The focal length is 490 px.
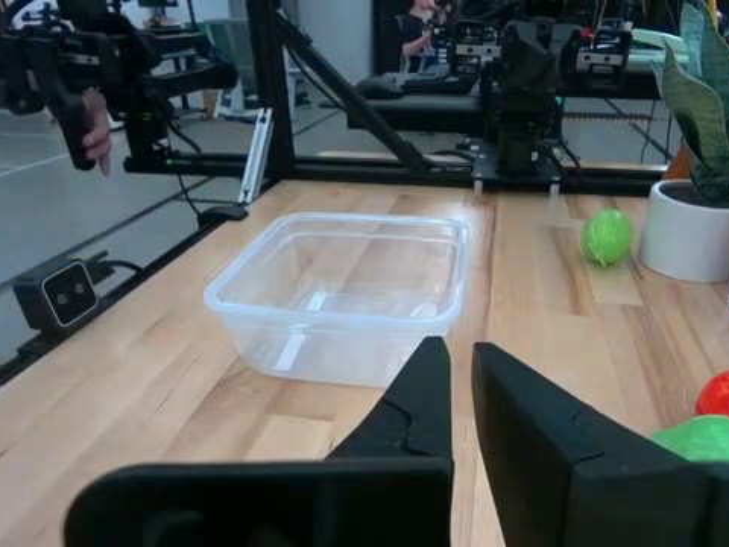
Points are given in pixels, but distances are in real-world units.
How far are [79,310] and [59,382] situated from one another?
2.94 inches

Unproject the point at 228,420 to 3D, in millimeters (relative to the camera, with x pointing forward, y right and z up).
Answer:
(326, -87, -95)

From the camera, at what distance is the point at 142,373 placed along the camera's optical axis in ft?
1.235

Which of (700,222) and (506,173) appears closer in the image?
(700,222)

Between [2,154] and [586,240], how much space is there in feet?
11.853

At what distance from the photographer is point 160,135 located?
81.7cm

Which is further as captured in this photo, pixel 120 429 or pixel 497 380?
pixel 120 429

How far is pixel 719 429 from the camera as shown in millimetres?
231

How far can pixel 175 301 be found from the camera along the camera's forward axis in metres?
0.467

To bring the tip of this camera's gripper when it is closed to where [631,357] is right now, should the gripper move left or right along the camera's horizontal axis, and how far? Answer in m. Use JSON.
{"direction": "right", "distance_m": 0.180}

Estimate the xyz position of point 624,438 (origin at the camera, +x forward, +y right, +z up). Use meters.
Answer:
(0.063, 0.035, -0.022)

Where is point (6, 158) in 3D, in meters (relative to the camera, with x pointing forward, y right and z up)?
(3.102, -2.102, 0.676)

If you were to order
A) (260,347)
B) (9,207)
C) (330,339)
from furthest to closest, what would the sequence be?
(9,207)
(260,347)
(330,339)

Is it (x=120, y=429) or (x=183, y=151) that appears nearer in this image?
(x=120, y=429)

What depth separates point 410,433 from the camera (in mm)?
66

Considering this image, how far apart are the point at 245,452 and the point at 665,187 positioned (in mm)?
465

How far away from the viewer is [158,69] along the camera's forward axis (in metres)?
0.818

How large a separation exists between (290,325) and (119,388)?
0.149 m

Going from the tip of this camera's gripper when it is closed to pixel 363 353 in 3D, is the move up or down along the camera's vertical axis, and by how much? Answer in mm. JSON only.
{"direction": "down", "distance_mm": 32}

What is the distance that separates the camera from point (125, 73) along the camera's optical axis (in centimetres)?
75.6

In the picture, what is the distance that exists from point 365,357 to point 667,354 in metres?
0.231

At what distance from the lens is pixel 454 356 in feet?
0.316

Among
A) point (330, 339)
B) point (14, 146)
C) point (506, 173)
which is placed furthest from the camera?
point (14, 146)

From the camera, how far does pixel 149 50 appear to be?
0.764 meters

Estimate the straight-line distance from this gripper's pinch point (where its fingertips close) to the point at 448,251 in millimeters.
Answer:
330

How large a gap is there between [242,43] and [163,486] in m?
0.955

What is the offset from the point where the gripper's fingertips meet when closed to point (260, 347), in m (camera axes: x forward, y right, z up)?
(0.231, -0.089, -0.030)
